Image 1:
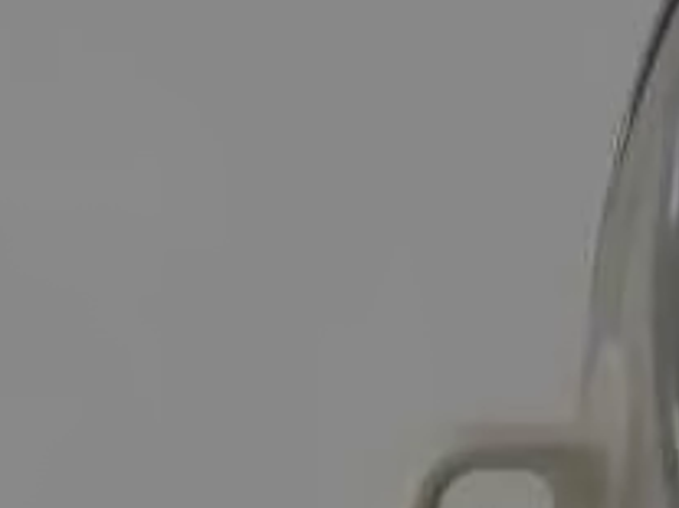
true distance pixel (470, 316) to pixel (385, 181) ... 75 mm
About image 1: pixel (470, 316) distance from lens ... 516 mm
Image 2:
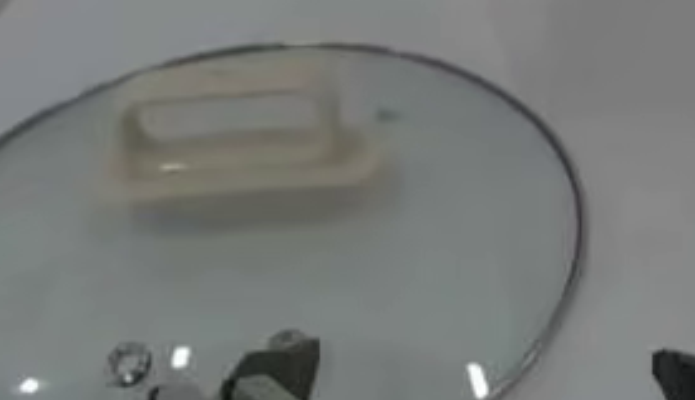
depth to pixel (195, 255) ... 336 mm
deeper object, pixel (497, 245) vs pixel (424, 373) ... pixel (497, 245)
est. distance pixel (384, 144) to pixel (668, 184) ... 128 mm
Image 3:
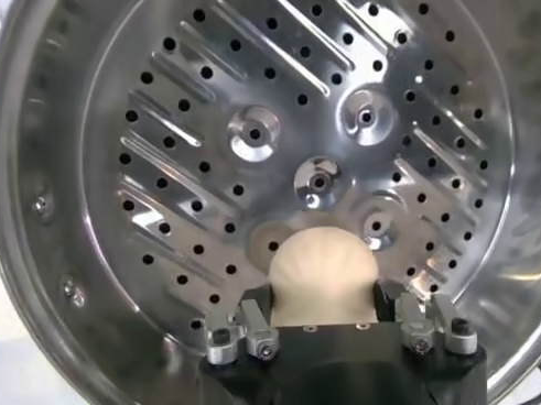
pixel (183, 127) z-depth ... 222 mm
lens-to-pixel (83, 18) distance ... 166 mm
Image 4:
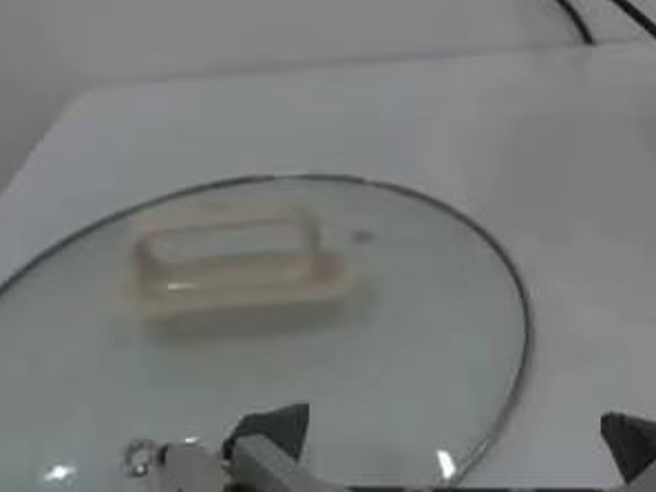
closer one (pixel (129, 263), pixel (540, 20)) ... pixel (129, 263)
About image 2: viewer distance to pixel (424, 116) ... 397 mm
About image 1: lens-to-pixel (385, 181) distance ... 522 mm
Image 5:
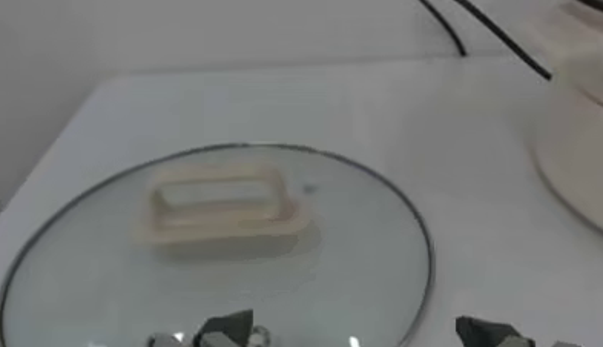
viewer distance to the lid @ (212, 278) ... 323 mm
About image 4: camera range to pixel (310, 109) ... 571 mm
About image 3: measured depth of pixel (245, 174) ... 231 mm
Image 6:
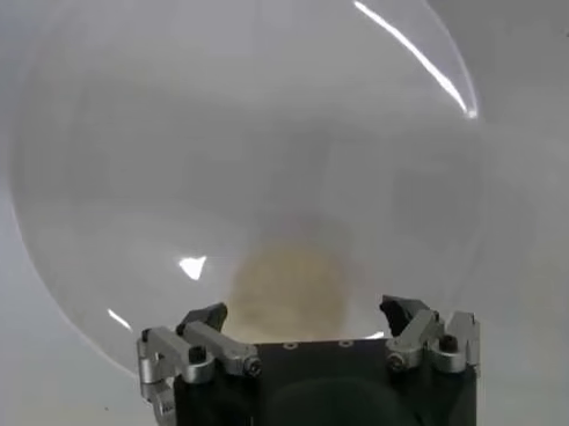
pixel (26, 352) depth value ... 268 mm
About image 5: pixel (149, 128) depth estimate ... 511 mm
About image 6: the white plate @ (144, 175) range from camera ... 272 mm
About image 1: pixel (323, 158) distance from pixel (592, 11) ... 145 mm
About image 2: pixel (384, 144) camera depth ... 383 mm
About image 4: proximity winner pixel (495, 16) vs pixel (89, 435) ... pixel (89, 435)
